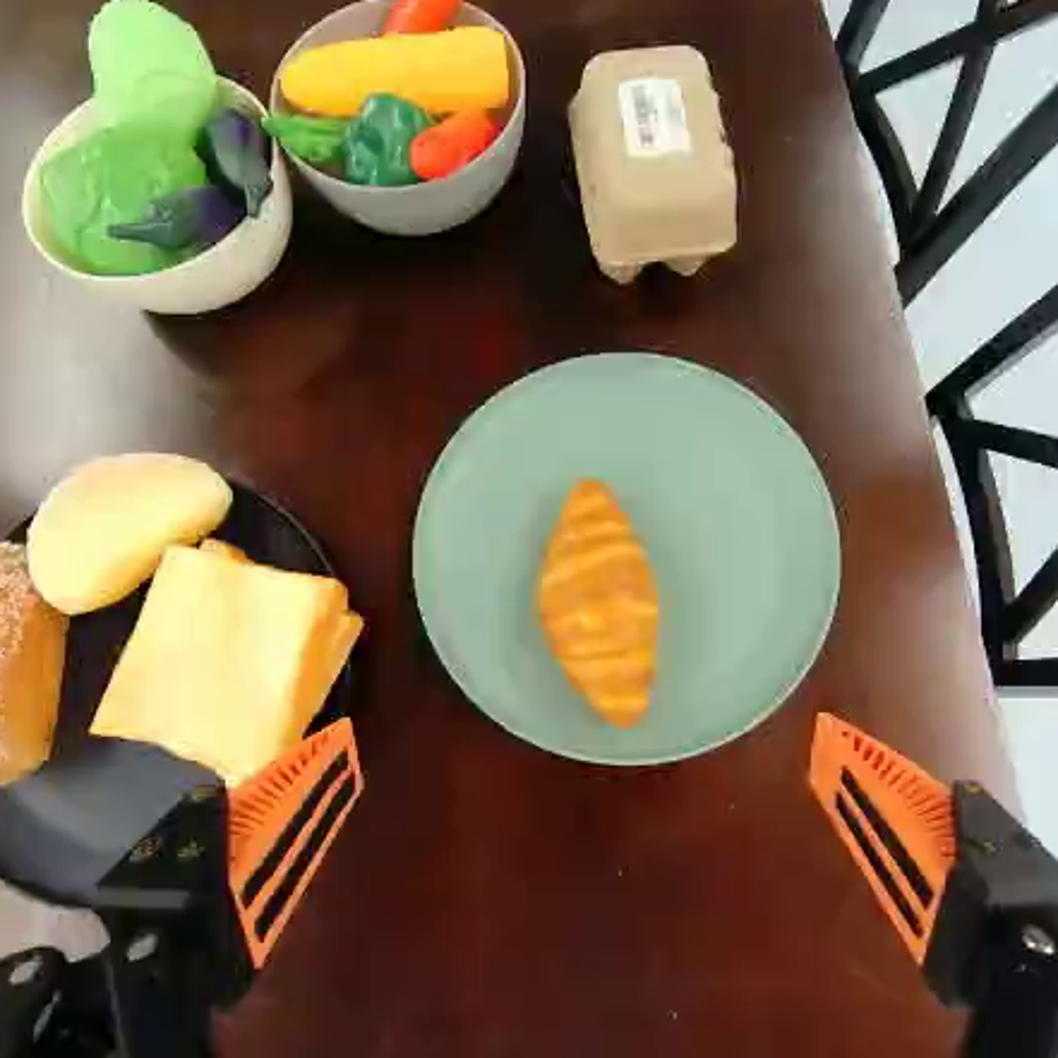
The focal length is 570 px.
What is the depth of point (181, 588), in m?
0.312
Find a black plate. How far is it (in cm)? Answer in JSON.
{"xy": [51, 831], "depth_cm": 32.6}
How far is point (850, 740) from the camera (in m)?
0.158
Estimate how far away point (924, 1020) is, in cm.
30.5
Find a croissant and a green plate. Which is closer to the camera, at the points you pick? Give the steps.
Croissant: at (596, 593), depth ≈ 30.9 cm
Green plate: at (718, 485), depth ≈ 36.2 cm
Depths: 30.9 < 36.2
Closer to the camera: croissant
